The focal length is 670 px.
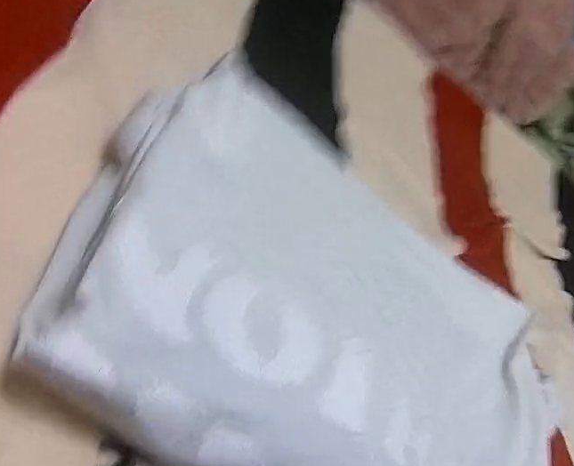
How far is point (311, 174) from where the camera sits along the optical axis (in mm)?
300

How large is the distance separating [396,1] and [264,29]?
0.716 metres

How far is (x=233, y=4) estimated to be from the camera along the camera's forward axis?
0.521 m

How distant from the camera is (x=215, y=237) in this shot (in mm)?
227

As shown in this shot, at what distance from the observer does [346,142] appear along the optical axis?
0.454m

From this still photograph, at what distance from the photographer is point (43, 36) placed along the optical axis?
0.314 meters

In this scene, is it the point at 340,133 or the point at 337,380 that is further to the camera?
the point at 340,133

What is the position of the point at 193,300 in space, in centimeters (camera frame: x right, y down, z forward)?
(-2.9, 2.0, 20.1)

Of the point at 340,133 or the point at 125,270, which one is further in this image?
the point at 340,133

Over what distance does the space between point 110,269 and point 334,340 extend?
83 millimetres

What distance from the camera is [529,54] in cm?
125.5

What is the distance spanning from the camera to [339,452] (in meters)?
0.195

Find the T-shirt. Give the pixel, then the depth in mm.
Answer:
[287, 329], 215 mm

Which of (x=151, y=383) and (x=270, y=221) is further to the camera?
(x=270, y=221)

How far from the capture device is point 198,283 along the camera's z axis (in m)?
0.207

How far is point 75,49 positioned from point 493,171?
0.480 m

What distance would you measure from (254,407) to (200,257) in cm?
5.4

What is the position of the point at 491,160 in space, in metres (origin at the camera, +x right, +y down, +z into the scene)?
(0.219, -0.082, 0.692)
